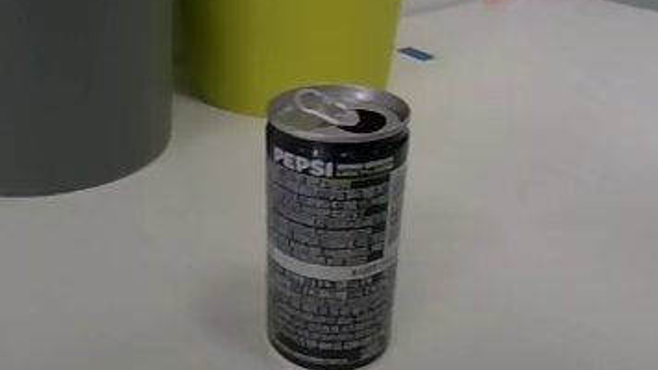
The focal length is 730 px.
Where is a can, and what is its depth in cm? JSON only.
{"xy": [335, 176], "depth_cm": 24.6}
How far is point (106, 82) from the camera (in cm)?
40.7
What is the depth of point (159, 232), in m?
0.387
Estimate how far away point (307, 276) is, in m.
0.268
